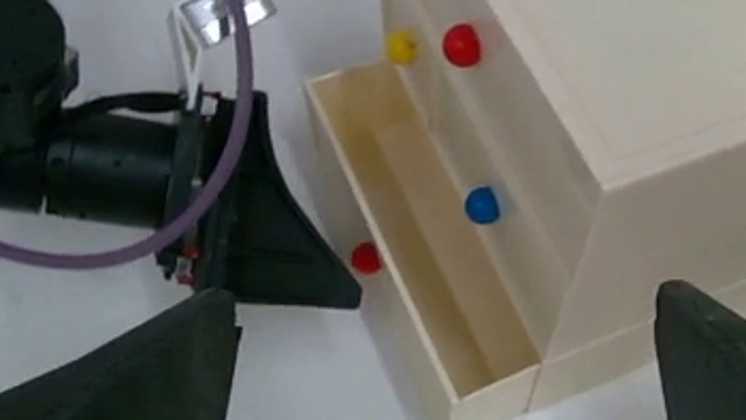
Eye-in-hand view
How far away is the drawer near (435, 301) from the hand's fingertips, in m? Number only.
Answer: 0.376
